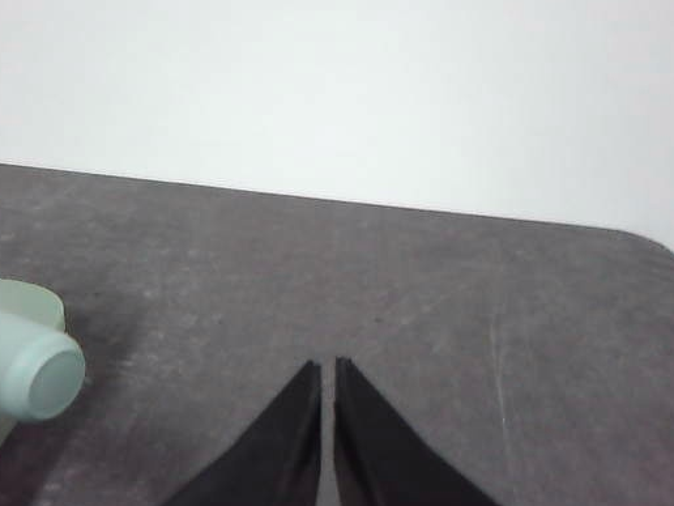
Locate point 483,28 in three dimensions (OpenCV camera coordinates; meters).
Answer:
(0.164, -0.252, 0.659)

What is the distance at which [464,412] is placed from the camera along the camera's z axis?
15.40 inches

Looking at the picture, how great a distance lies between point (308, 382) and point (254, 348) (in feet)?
1.056

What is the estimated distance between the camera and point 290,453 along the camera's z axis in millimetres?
85

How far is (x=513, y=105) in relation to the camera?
2.284ft

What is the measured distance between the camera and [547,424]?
391mm

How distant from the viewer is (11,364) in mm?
191

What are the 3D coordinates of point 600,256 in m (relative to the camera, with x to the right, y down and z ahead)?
(0.301, 0.004, 0.684)

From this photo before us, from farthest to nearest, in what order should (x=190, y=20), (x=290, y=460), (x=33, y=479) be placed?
(x=190, y=20)
(x=33, y=479)
(x=290, y=460)

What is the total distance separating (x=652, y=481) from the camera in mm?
356

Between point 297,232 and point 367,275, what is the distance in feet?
0.375

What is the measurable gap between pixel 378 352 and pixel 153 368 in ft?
0.527

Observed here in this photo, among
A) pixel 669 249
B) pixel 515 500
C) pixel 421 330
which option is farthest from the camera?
pixel 669 249

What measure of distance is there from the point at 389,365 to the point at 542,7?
0.456 meters

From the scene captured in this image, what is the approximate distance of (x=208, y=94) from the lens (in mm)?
687

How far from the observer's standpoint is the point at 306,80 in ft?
2.238

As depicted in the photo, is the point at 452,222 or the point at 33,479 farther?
the point at 452,222

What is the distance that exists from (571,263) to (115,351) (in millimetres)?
480

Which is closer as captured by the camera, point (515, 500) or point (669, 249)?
point (515, 500)

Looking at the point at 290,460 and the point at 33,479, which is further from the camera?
the point at 33,479

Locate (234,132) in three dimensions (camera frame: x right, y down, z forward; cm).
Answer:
(-12.4, -14.6, 70.7)

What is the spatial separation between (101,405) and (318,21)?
1.570 ft

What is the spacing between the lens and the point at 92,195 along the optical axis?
654 millimetres
